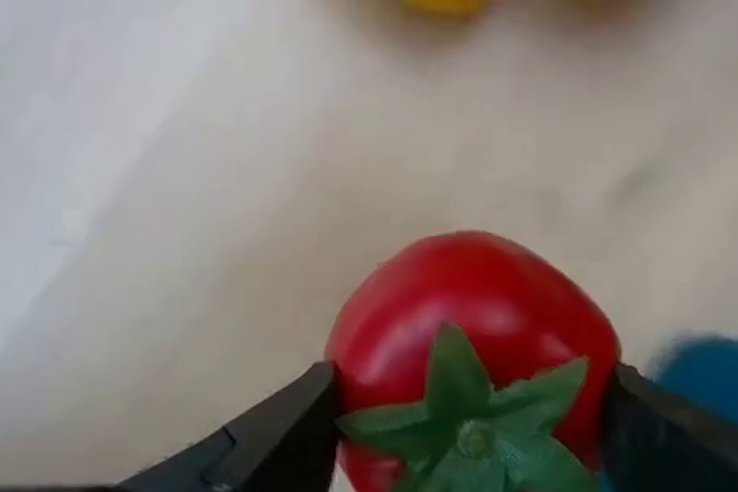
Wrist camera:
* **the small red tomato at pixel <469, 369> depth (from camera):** 8.7cm
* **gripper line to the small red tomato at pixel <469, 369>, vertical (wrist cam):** Up: 1.5cm
